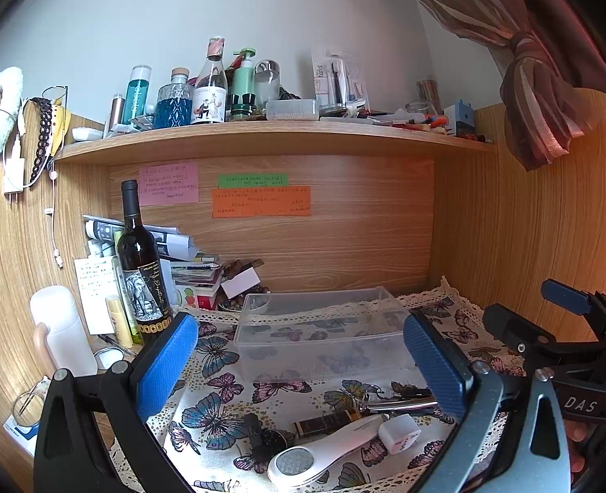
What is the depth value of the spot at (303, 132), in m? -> 0.287 m
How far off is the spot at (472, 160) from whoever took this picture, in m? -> 0.400 m
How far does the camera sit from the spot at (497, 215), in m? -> 0.353 m
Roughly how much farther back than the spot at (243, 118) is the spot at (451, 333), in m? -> 0.097 m
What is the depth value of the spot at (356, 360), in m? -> 0.309 m
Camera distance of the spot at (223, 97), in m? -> 0.294 m
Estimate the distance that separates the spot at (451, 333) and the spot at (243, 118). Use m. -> 0.500 m
